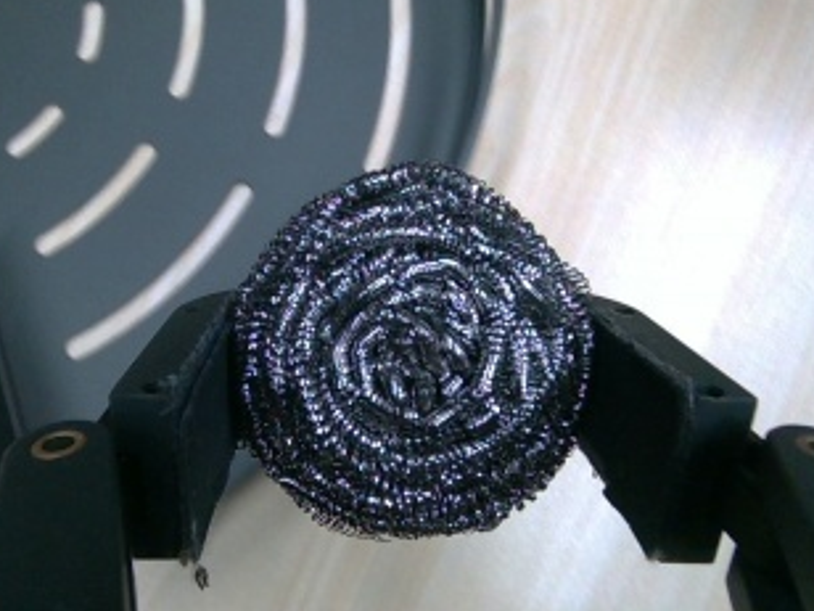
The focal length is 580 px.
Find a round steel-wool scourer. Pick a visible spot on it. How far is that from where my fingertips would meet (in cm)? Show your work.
Where the fingertips would meet: pixel (400, 334), depth: about 11.4 cm
Round steel-wool scourer: pixel (416, 331), depth: about 6.9 cm
Ahead = object depth - fingertip depth = 6.9 - 11.4 = -4.5 cm
Right of the fingertips: about -0.2 cm
Down from the fingertips: about -0.3 cm
Straight-line distance = sqrt(ahead^2 + right^2 + down^2) = sqrt((-4.5)^2 + (-0.2)^2 + (-0.3)^2) = 4.5 cm
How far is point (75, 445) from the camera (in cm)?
6.5
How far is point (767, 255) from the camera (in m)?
0.20
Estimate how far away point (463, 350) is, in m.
0.07
